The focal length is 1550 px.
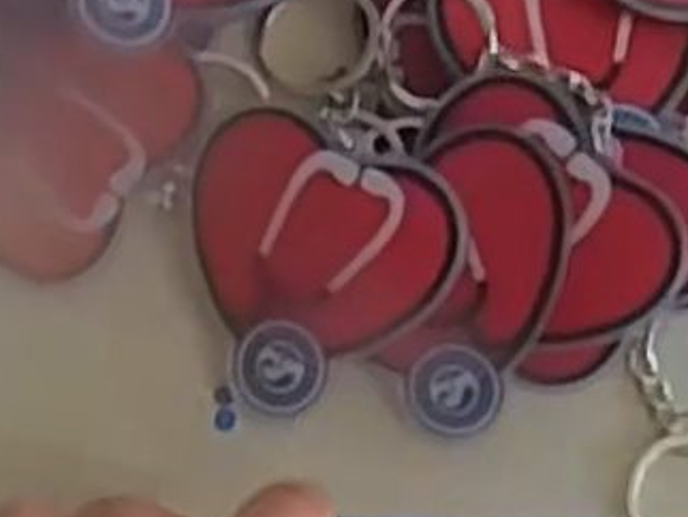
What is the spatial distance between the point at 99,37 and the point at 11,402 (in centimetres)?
6.8

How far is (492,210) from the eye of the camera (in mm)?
277

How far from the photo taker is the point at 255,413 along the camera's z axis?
0.930 feet

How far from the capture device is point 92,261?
28.3 cm

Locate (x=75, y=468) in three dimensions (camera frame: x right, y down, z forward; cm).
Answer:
(-4.8, 3.8, 28.0)

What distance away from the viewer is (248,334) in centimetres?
28.2

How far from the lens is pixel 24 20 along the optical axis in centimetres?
28.5

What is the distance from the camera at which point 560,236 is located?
27.6 centimetres

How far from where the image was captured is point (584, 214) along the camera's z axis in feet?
0.907

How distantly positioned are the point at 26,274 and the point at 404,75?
8.1 centimetres

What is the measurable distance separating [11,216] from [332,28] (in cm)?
7.1

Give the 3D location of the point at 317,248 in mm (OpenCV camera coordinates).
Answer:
(-5, -2, 278)

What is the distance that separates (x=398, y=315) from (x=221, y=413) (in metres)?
0.038

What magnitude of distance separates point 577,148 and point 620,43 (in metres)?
0.029

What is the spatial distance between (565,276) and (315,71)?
2.46 inches

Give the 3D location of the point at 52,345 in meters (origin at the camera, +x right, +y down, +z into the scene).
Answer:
(-0.053, 0.016, 0.282)

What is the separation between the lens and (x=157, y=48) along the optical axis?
28.2 centimetres

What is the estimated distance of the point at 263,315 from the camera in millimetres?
282
